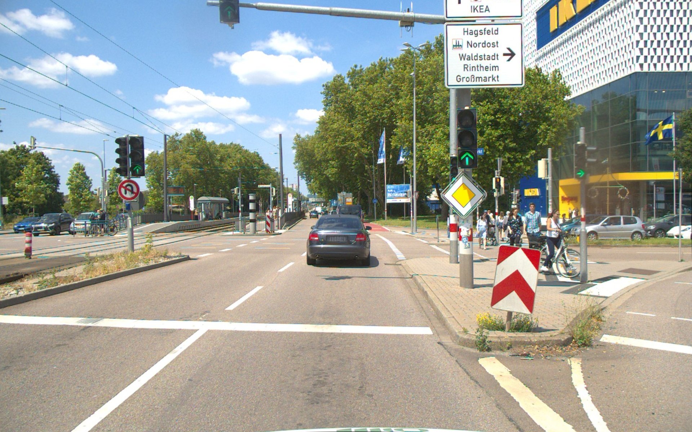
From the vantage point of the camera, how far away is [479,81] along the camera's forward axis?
11284mm

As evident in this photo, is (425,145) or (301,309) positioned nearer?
(301,309)

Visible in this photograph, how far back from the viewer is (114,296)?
33.6ft

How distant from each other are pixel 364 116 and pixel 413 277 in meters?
64.8

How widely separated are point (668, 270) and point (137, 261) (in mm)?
15192

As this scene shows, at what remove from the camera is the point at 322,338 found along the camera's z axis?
281 inches

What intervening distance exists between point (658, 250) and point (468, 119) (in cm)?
2765

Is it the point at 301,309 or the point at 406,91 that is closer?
the point at 301,309

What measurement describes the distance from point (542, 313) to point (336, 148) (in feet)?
217

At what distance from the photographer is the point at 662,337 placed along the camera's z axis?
25.1 ft

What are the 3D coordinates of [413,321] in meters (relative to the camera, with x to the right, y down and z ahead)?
(0.90, 1.50, 8.43)

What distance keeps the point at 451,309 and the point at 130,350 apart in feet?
15.0

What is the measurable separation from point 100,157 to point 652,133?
4732 centimetres

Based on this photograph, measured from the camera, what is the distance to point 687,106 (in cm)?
4690

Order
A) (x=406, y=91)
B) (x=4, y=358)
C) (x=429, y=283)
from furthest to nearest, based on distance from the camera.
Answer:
(x=406, y=91) → (x=429, y=283) → (x=4, y=358)

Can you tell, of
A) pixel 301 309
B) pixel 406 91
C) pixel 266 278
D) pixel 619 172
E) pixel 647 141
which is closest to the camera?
pixel 301 309

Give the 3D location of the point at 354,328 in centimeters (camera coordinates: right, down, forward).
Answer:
(4, 148, 779)

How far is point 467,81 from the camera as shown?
11.3m

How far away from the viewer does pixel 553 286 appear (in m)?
12.7

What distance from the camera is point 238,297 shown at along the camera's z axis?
10536 mm

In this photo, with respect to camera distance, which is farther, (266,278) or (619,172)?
(619,172)

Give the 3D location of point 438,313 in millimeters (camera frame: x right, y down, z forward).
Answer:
(1359, 1506, 9083)

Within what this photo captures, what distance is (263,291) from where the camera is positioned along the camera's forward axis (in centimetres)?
1139
